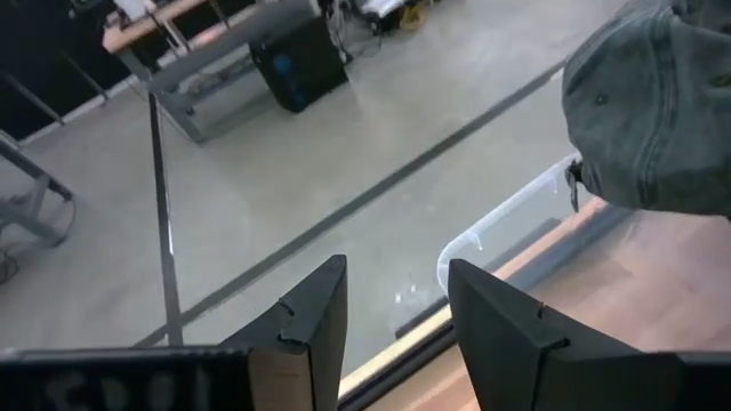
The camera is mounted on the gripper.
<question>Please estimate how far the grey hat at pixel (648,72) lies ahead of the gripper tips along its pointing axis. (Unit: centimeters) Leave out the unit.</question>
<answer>15.8</answer>
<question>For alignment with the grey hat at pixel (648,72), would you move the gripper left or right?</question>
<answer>right</answer>
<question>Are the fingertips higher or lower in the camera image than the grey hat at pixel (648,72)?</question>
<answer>lower</answer>
